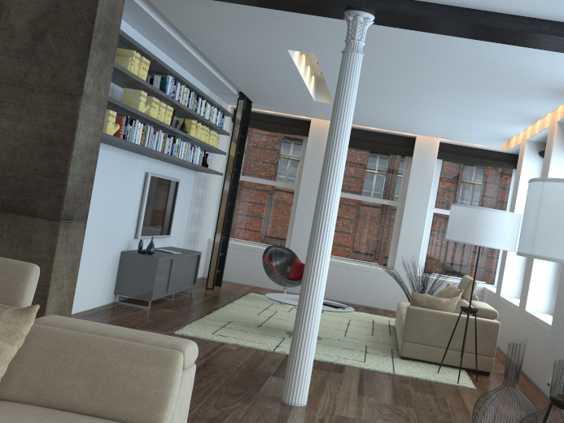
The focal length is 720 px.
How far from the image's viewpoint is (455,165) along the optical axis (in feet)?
40.7

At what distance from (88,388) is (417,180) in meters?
9.61

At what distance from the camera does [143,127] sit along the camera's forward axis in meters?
7.45

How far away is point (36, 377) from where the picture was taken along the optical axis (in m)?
3.16

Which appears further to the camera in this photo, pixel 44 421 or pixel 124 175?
pixel 124 175

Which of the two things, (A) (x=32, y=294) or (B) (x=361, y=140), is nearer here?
(A) (x=32, y=294)

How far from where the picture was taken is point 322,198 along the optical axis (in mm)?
5237

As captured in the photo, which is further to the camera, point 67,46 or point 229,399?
point 67,46

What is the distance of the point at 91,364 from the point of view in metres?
3.17

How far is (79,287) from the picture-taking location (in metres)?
7.43

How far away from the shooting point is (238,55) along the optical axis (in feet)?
26.6

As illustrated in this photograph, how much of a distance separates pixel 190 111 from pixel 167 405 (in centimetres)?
607

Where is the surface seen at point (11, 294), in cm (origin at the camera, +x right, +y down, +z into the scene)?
(-122, 37, 335)

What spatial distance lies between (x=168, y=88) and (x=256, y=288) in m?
5.10

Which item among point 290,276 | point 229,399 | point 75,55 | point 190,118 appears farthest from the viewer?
point 290,276

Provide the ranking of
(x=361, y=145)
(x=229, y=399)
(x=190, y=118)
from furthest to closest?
(x=361, y=145), (x=190, y=118), (x=229, y=399)

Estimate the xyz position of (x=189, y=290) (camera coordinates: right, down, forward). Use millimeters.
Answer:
(-1339, 1151, 10572)

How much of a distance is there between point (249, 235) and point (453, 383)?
6.53 meters

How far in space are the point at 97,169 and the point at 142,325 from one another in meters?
1.63

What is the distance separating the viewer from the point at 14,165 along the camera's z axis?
5871mm

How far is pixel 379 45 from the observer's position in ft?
21.3

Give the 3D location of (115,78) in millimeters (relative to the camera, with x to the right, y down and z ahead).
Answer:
(-1593, -1275, 7051)

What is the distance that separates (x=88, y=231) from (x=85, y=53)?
7.19 ft
